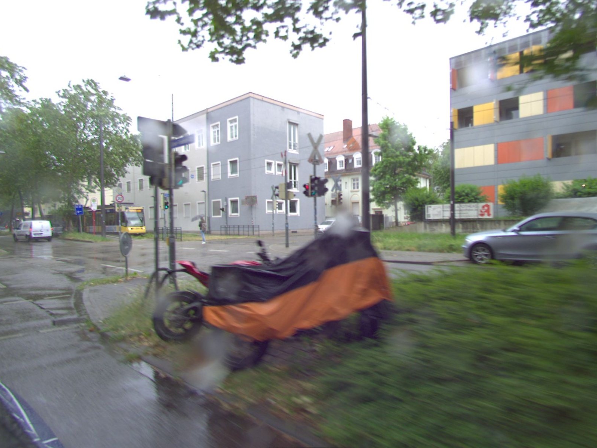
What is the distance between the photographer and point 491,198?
72.9ft

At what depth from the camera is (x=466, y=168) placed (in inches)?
1013

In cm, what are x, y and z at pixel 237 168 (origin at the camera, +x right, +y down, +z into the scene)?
(-596, -525, 3672)

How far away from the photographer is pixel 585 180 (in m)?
18.0

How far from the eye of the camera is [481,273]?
10340 millimetres

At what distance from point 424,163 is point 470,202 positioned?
560 cm

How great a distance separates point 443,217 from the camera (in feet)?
74.6

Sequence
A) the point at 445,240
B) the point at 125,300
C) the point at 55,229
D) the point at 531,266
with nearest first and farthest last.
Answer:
the point at 531,266, the point at 445,240, the point at 125,300, the point at 55,229

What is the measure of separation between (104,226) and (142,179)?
64.5ft

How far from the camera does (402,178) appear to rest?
25373 mm

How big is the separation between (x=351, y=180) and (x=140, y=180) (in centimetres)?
3264

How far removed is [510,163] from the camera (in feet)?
78.1

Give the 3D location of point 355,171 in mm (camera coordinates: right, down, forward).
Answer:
(9532, -8490, 61813)

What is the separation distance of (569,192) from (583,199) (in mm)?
4965

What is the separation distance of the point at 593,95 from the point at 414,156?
2282 centimetres

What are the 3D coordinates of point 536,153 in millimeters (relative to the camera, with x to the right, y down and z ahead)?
(15000, -4310, 22737)

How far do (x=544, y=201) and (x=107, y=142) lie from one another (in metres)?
37.4

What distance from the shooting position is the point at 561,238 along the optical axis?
9047mm

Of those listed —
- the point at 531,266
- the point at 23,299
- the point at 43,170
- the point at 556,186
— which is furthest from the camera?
the point at 43,170

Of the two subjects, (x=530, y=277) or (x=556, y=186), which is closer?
(x=530, y=277)

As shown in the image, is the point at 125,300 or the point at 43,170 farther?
the point at 43,170

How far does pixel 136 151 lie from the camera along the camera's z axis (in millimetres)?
39117

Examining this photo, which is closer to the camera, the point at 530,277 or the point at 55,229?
the point at 530,277
